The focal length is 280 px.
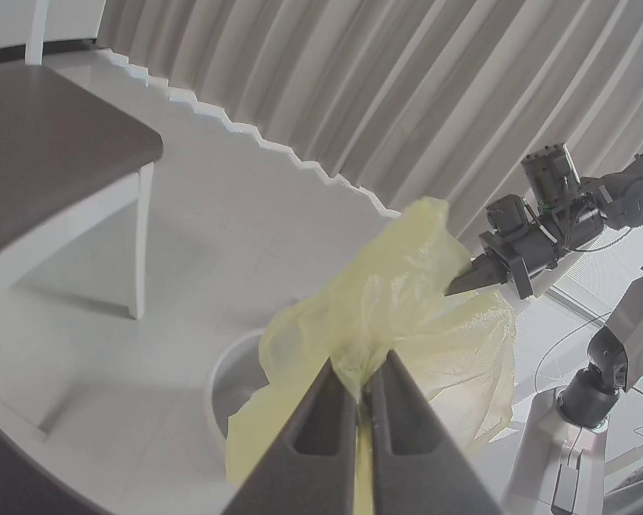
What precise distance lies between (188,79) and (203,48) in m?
0.204

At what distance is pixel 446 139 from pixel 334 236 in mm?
741

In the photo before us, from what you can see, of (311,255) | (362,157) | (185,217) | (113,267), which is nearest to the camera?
(113,267)

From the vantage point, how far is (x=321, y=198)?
1.295 m

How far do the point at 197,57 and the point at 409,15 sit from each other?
3.791 ft

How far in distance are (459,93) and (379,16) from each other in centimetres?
51.7

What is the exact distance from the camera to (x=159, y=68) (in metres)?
1.285

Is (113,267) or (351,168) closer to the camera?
(113,267)

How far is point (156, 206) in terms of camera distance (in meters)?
0.816

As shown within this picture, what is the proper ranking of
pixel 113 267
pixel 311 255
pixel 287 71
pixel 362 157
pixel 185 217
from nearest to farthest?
1. pixel 113 267
2. pixel 185 217
3. pixel 311 255
4. pixel 287 71
5. pixel 362 157

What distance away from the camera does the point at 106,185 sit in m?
0.264

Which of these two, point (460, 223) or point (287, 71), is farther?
point (460, 223)

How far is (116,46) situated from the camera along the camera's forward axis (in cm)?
123.8

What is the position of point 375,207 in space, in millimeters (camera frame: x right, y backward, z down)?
(293, -1483, -269)

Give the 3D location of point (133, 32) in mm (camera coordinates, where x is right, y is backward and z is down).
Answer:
(-1210, -1174, -1270)

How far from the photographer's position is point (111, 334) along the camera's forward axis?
1.753 ft

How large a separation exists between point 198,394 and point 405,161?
1302mm

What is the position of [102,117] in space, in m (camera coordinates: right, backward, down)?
(-0.308, -0.300, -0.173)

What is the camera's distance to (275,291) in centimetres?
82.7

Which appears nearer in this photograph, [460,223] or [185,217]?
[185,217]

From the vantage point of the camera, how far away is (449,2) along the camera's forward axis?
2.692ft

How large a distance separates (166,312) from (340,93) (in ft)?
3.747

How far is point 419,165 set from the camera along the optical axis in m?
1.290
